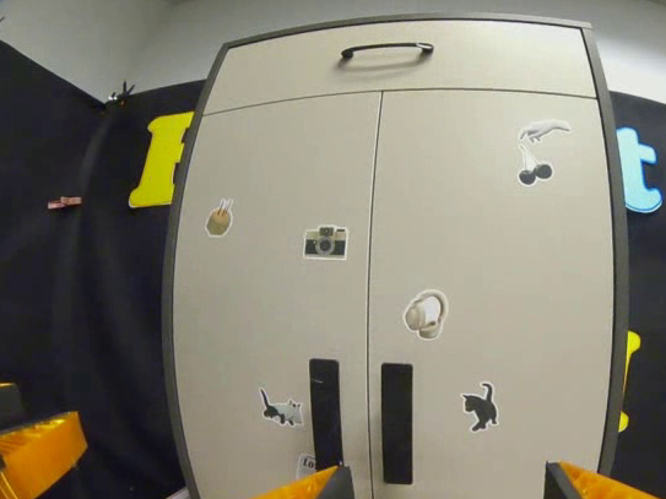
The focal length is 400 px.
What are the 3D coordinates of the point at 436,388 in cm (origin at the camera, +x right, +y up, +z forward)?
(10.8, -17.3, 39.5)

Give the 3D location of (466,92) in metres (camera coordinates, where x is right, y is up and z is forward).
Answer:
(0.151, 0.227, 0.436)

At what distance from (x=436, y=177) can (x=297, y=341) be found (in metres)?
0.273

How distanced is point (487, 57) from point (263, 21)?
0.879 m

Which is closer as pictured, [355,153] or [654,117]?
[355,153]

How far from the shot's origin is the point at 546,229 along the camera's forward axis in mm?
385

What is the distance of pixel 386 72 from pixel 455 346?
0.402 meters

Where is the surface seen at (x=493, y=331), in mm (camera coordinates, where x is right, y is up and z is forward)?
(170, -100, 385)

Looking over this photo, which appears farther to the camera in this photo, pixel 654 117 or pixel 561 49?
pixel 654 117

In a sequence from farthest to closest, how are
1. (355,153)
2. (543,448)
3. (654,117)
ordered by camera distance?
(654,117) > (355,153) > (543,448)

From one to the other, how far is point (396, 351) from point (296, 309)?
133 mm

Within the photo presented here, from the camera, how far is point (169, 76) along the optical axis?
3.242 feet

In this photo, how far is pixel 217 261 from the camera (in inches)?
20.14

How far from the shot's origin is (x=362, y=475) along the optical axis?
0.408m

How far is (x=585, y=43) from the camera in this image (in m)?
0.393

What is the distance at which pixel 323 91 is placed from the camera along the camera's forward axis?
0.500 m

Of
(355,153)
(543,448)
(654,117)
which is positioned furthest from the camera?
(654,117)

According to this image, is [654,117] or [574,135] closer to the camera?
[574,135]

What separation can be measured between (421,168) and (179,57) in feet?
3.275

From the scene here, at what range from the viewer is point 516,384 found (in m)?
0.367

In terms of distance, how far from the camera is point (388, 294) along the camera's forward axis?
1.410 feet

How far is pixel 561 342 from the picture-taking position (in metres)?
0.359

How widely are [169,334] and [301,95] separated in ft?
1.320
